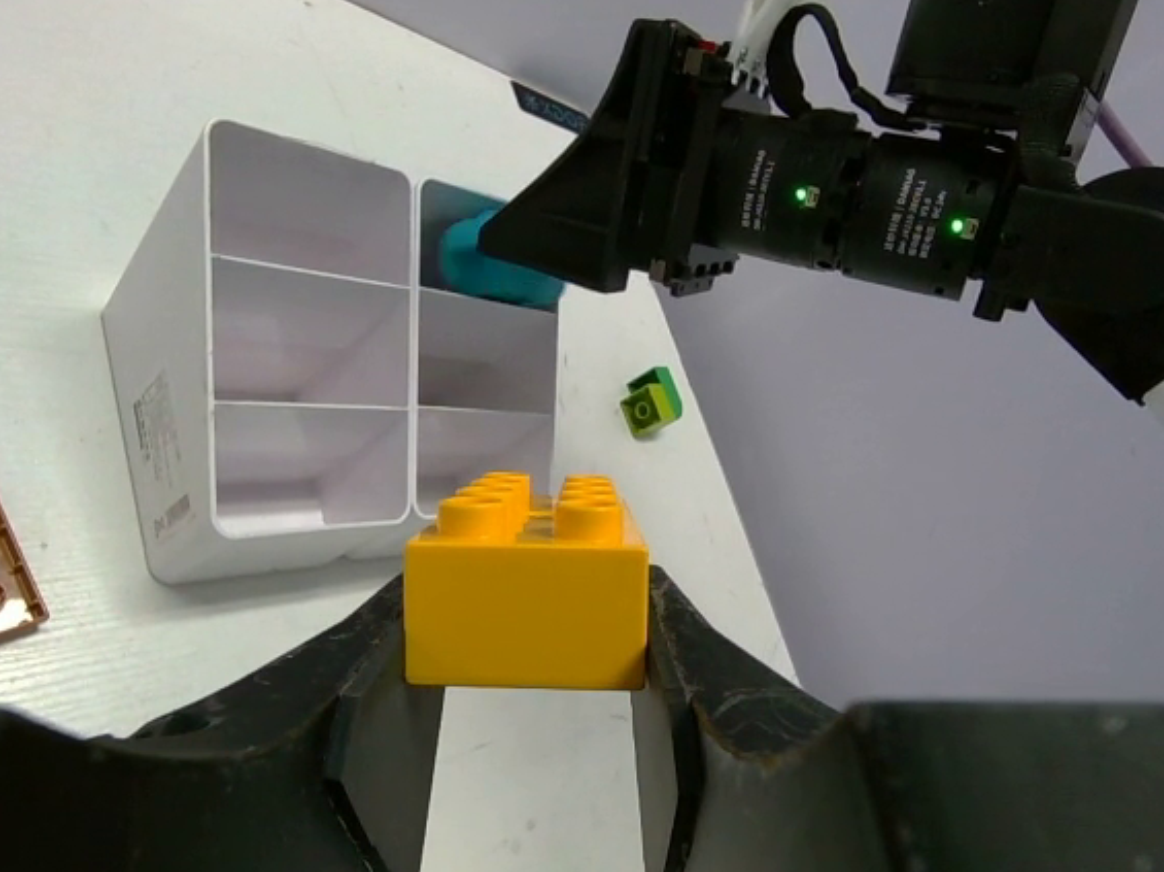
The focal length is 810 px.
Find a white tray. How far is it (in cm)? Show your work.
Pixel: (237, 384)
Opposite edges: (111, 366), (517, 307)
Size in the image = √((517 - 111)² + (366 - 307)²) = 410 px
True size ≈ 19.3 cm
Distance from the camera = focal length × true size / size in the image = 810 × 19.3 / 410 = 38.1 cm
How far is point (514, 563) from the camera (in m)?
0.109
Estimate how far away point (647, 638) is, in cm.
10.8
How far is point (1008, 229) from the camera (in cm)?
26.3
